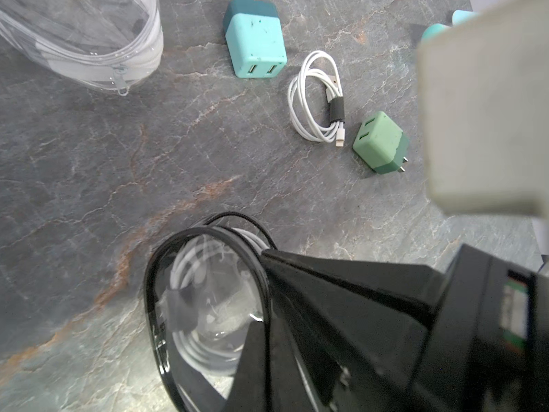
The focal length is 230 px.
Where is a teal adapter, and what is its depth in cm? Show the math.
Location: (252, 23)
Opposite edges: (227, 43), (282, 33)
Size in the image = √((282 - 227)² + (43 - 33)²) = 56 px
Actual size ≈ 4.4 cm
Distance = focal length × actual size / size in the image = 230 × 4.4 / 56 = 18.1 cm
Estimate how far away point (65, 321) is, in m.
0.13
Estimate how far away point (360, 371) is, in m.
0.06
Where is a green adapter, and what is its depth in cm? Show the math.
Location: (380, 145)
Opposite edges: (362, 124), (402, 164)
Size in the image = √((402 - 362)² + (164 - 124)²) = 57 px
Actual size ≈ 5.4 cm
Distance = focal length × actual size / size in the image = 230 × 5.4 / 57 = 21.8 cm
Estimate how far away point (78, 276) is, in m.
0.14
